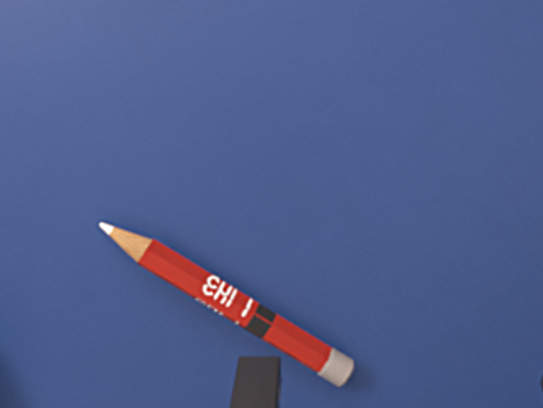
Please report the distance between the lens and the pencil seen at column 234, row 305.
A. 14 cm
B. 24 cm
B. 24 cm
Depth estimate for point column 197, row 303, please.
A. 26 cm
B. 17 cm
A. 26 cm
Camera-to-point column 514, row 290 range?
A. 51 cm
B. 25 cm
B. 25 cm
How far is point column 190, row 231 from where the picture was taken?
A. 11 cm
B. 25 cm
B. 25 cm
